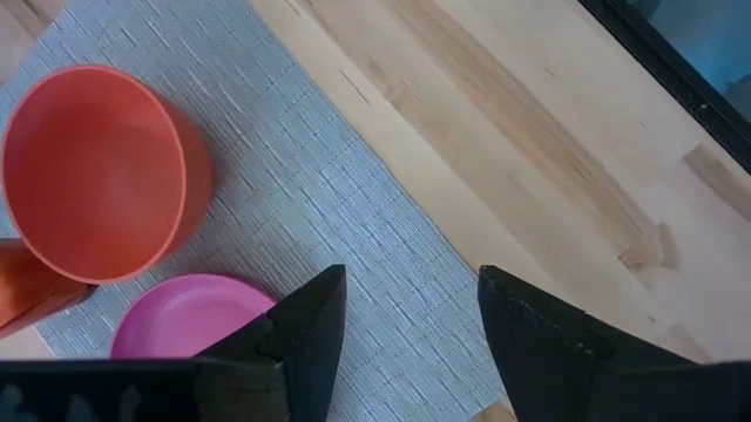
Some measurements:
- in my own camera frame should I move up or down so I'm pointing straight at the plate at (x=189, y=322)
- down
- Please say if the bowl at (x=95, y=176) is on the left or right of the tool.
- left
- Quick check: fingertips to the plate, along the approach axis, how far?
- approx. 7.3 inches
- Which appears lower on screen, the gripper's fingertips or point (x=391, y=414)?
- point (x=391, y=414)
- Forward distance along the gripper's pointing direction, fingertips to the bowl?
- approx. 8.1 inches
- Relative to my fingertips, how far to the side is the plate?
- left 7.0 inches
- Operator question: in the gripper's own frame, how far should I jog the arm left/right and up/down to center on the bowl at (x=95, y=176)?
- left 9.7 inches, down 0.8 inches
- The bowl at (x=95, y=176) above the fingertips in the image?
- yes
